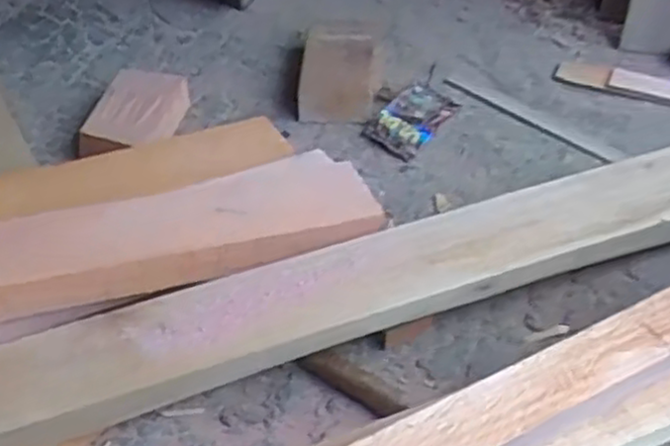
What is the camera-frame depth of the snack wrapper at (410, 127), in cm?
130.5
